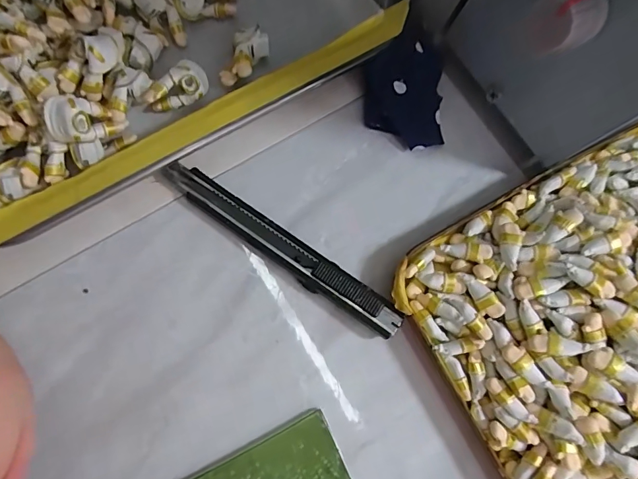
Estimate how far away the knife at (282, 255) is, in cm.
19.7
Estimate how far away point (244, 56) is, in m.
0.200
